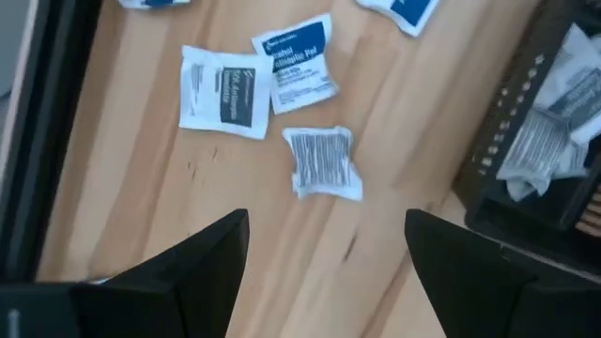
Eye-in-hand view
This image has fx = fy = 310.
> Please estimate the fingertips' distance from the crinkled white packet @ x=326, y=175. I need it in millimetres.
90 millimetres
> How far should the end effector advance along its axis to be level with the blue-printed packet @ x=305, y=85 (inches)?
3.9 inches
